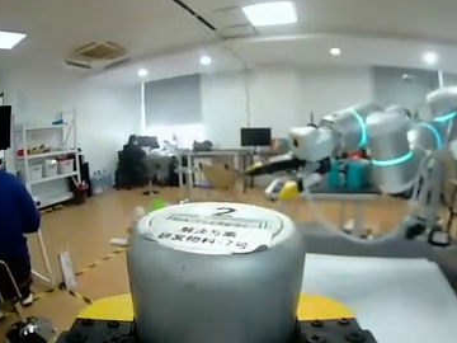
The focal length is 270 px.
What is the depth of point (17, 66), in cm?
337.1
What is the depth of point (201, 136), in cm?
549.1
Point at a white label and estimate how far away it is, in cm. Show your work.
Position in the image: (193, 234)
Endpoints: (152, 235), (272, 235)
Size in the image = 272 − 152 = 120 px
Actual size ≈ 3.3 cm
Depth = focal length × actual size / size in the image = 270 × 3.3 / 120 = 7.4 cm
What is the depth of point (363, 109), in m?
0.585
